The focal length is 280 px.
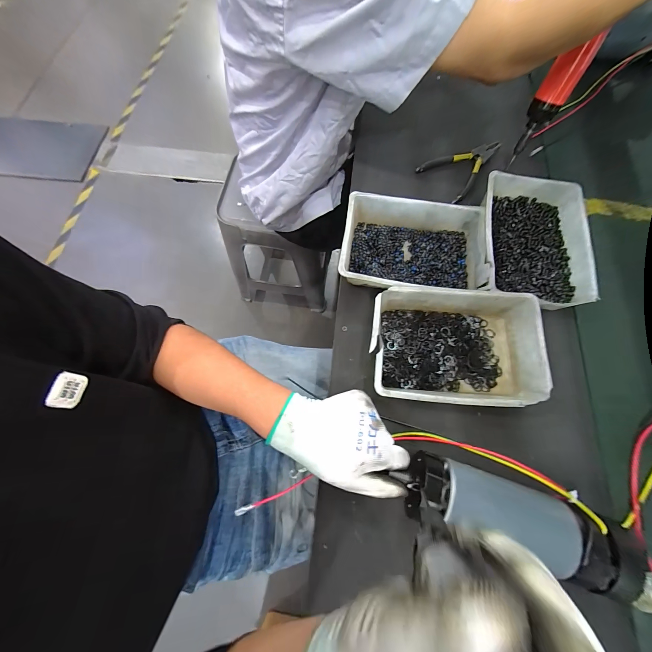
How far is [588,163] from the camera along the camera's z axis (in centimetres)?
54.3

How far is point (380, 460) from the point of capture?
10.98 inches

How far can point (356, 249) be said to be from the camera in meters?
0.437

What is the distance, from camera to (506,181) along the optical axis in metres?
0.425

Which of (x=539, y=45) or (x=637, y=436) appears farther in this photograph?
(x=637, y=436)

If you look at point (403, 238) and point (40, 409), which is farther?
point (403, 238)

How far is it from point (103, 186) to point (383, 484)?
76.18 inches

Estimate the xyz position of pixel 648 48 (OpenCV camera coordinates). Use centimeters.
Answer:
(65.5, -56.5, 56.1)

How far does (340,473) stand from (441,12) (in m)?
0.514

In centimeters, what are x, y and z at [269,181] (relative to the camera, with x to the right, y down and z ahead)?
(-12.2, -30.9, 59.3)

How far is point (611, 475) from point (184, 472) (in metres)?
0.538

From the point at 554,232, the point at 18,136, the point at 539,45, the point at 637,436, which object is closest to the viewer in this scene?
the point at 539,45

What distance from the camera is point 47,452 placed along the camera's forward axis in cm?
20.2

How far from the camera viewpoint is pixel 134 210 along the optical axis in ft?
4.768

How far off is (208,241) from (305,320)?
2.262 ft

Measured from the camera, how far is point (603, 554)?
255mm

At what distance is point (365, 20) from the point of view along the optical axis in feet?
1.026

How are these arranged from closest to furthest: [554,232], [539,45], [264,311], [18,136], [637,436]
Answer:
[539,45] < [637,436] < [554,232] < [264,311] < [18,136]

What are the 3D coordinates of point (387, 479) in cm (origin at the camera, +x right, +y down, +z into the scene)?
(6.6, 16.5, 29.7)

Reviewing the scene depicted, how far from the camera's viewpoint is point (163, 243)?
1.431 m

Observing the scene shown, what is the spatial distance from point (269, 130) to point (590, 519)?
28.06 inches

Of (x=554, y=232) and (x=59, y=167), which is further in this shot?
(x=59, y=167)

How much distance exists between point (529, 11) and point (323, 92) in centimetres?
26.3
